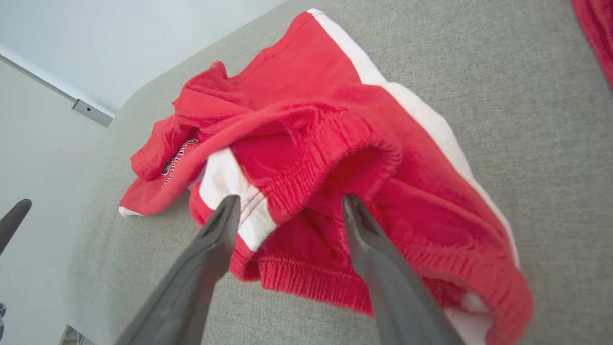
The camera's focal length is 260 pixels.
Need depth of the point at 519,16 from the camera. Use mm.
The camera is 143 mm from the point at 519,16.
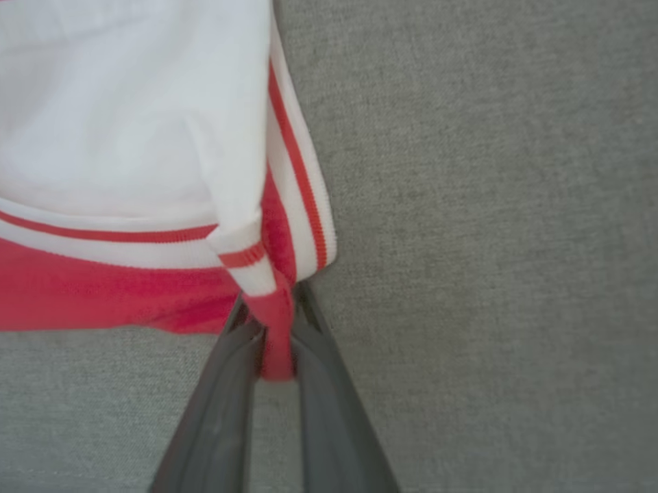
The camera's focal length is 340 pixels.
Need depth of the point at 428,64 from the camera. Use mm.
The camera is 103 mm from the point at 428,64.
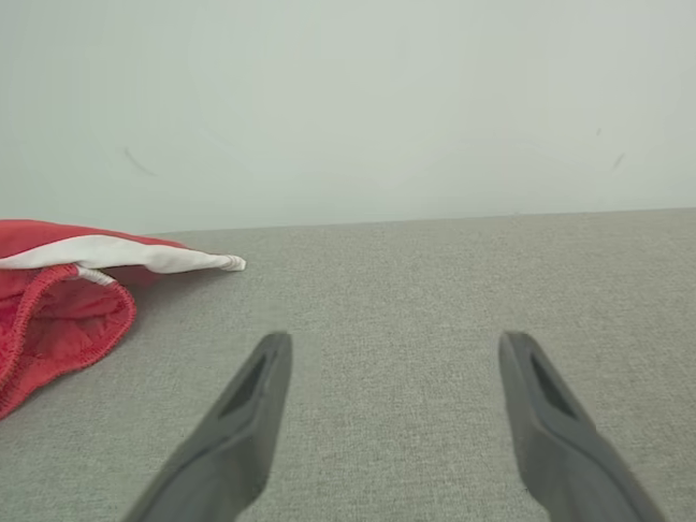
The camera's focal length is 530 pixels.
Need depth of the elastic waistband at 14,393 from the camera. Use mm.
The camera is 287 mm from the elastic waistband at 14,393.
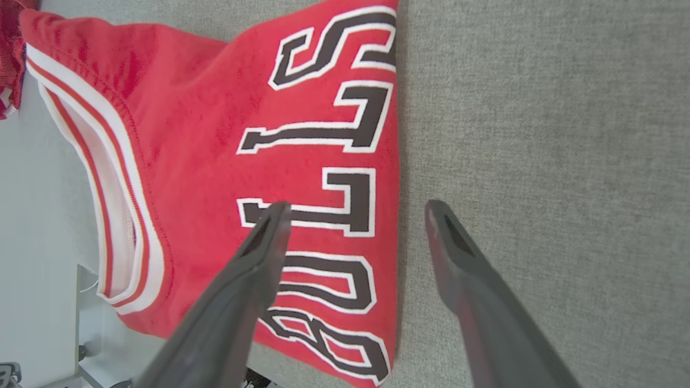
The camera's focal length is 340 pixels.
Need depth of the jersey at 218,134 from the camera. Use mm.
The camera is 150 mm from the jersey at 218,134.
